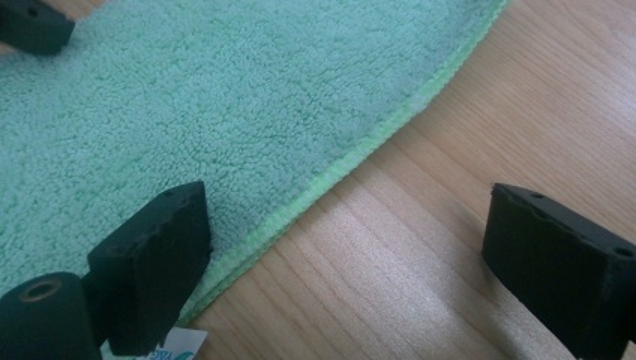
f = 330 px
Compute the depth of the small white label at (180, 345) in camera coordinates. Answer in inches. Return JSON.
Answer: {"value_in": 3.5}
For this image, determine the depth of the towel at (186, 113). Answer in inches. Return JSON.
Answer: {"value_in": 4.1}
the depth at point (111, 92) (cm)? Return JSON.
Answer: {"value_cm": 10.9}
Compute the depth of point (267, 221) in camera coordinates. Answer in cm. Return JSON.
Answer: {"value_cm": 9.0}
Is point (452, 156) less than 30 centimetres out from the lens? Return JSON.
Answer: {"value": true}
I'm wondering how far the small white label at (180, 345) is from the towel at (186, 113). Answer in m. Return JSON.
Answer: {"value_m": 0.069}
